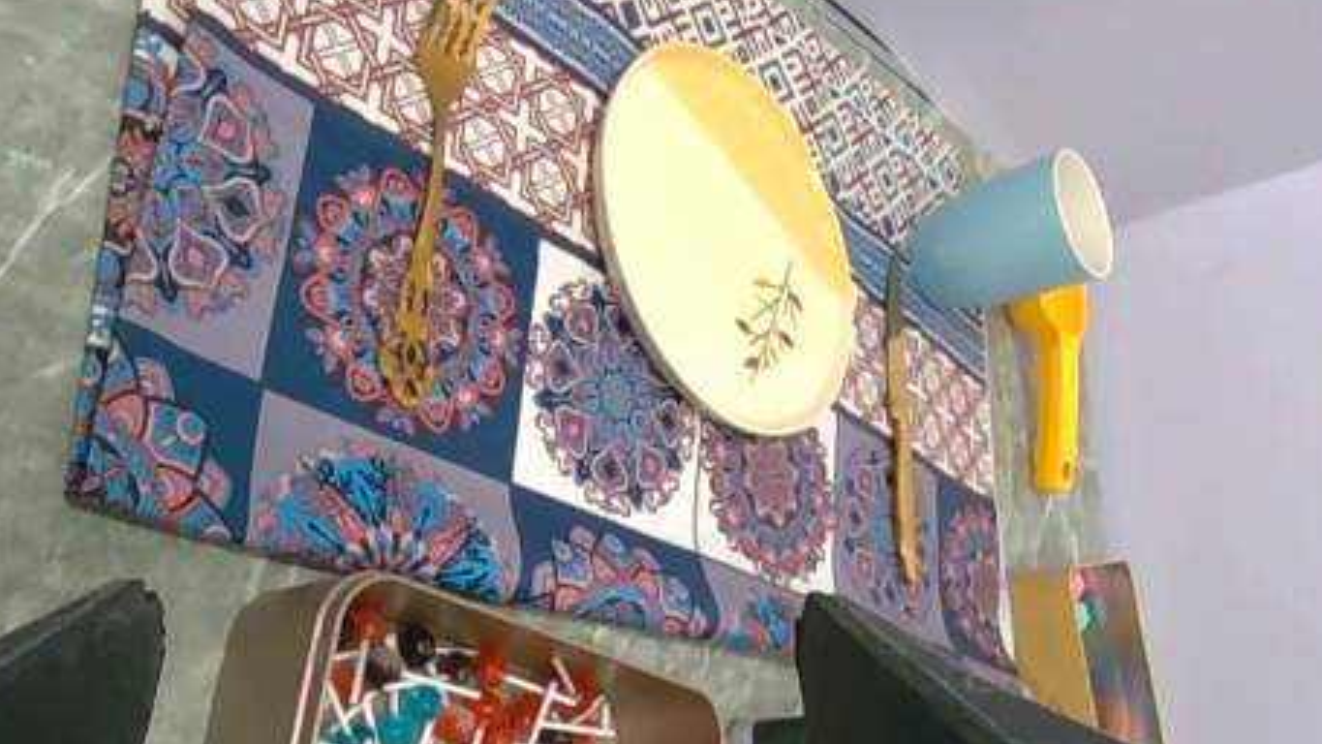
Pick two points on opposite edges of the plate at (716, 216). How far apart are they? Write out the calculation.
Physical span ≈ 20.5 cm
Edge pixels: (644, 56), (801, 428)
Apparent span = √((801 − 644)² + (428 − 56)²) = 404 px
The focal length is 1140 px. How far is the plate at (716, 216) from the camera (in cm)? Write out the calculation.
Distance from the camera = focal length × physical span / apparent span = 1140 × 20.5 / 404 = 57.8 cm
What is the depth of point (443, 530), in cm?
42.2
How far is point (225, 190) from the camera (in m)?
0.393
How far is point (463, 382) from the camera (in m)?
0.454
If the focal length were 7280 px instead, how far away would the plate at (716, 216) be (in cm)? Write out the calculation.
Distance from the camera = focal length × physical span / apparent span = 7280 × 20.5 / 404 = 369.4 cm
